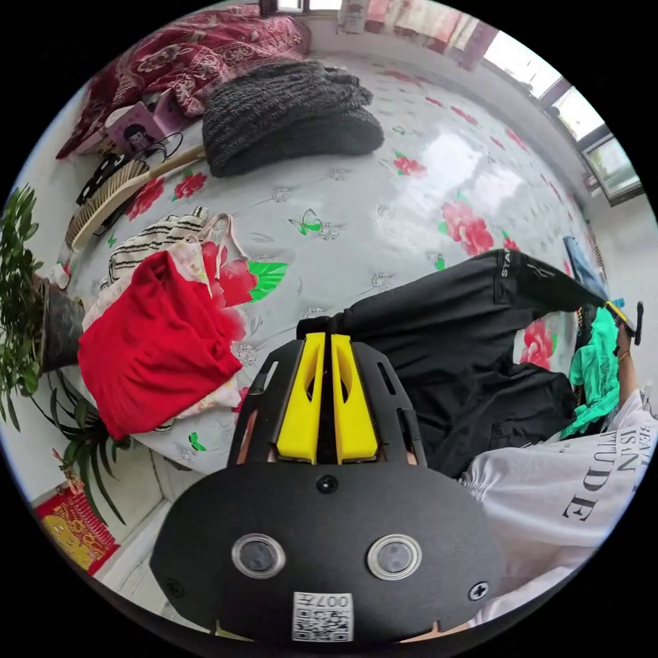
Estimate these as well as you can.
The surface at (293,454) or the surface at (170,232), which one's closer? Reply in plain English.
The surface at (293,454) is closer to the camera.

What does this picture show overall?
A fisheye view from a black gripper with yellow jaws shows a flower-patterned surface with clothes on it, a plant at the left, windows at the upper right, and a person in a white shirt at the right.

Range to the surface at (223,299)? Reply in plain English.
Close to 22 cm.

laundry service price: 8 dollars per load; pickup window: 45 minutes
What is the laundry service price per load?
8 dollars

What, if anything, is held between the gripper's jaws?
Nothing can be seen held between the jaws.

